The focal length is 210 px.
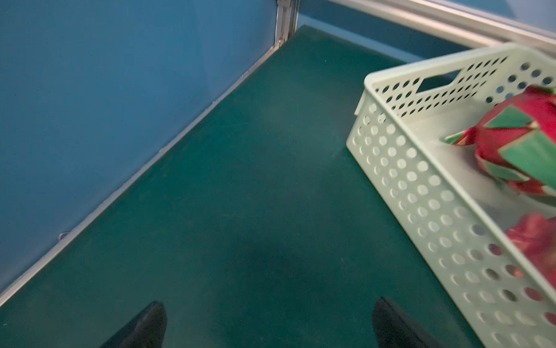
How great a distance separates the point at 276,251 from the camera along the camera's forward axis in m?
0.20

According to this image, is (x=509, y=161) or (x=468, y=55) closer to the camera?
(x=509, y=161)

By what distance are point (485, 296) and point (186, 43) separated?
15.45 inches

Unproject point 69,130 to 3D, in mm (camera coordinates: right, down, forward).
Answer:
(-206, -40, 195)

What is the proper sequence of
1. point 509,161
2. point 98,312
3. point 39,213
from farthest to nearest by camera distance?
point 509,161
point 39,213
point 98,312

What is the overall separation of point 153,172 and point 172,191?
0.120 ft

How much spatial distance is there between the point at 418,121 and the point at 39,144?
435 mm

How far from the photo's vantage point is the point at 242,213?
0.726 feet

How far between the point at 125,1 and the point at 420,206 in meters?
0.33

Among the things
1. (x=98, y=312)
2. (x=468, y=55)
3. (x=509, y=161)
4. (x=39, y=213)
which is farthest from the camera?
(x=468, y=55)

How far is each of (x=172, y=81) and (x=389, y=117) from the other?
0.27m

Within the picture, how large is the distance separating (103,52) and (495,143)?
1.340 ft

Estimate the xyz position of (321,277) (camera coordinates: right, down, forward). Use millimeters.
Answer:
(41, 93, 194)

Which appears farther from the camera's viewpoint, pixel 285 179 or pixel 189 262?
pixel 285 179

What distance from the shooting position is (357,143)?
25.1 centimetres

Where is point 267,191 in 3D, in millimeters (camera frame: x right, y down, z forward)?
(-13, 20, 237)

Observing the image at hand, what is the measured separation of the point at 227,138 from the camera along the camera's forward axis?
0.899 feet

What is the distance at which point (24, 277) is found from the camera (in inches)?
7.00

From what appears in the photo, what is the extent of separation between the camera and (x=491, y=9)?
32.2 cm

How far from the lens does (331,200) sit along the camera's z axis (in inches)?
9.34

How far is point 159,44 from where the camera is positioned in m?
0.24

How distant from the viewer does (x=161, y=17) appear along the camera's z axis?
23.3cm
